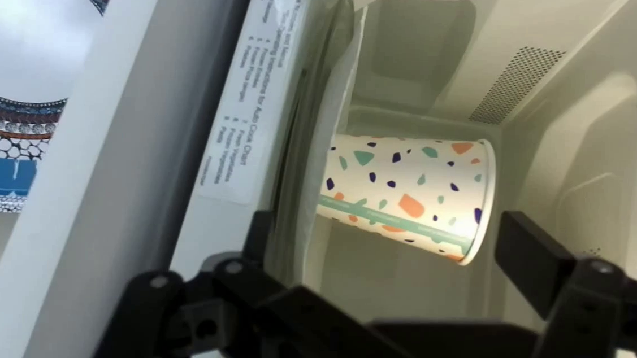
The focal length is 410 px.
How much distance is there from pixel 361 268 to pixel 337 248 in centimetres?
3.4

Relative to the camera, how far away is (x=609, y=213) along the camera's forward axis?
310 millimetres

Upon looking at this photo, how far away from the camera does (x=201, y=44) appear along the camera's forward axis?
0.671 ft

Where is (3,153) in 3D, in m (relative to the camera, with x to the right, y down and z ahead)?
(-0.360, -0.029, 0.462)

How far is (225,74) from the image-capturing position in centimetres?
24.3

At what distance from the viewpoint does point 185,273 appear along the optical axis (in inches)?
6.71

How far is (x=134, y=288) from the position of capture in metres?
0.101

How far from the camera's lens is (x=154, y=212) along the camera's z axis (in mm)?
187

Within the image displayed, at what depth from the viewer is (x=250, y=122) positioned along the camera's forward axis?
191 mm

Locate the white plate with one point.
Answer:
(331, 115)

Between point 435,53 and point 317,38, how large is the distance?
0.204 m

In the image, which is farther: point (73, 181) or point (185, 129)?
point (185, 129)

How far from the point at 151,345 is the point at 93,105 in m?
0.097

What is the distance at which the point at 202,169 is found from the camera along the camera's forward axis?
18.5 cm

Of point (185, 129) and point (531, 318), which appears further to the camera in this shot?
point (531, 318)

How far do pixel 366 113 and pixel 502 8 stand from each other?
8.06 inches

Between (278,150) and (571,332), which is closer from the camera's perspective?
(571,332)

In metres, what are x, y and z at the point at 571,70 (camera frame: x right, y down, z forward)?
(0.212, -0.091, 0.355)
